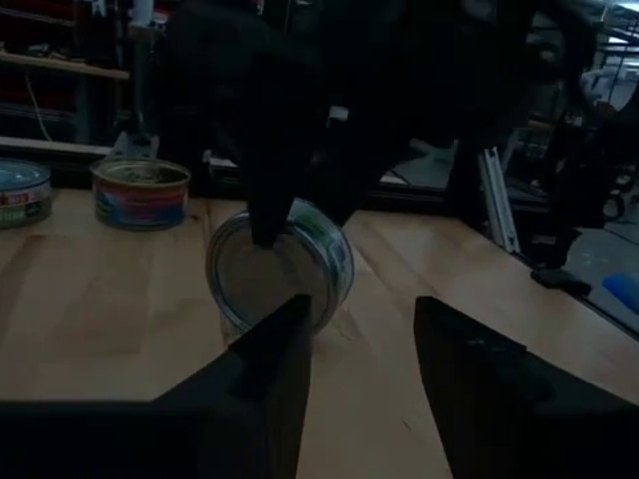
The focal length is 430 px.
Between the spot at column 466, row 264 and the spot at column 33, row 168, the one more in the foreground is the spot at column 33, row 168.
Between the gold-lidded tin near column 140, row 193 and the spot at column 286, row 276, the one more in the foreground is the spot at column 286, row 276.
Between the spot at column 175, row 196 and the spot at column 163, row 325, the one more in the foreground is the spot at column 163, row 325.
Between the spot at column 447, row 430 and the spot at column 374, row 406, the one more in the foreground is the spot at column 447, row 430.
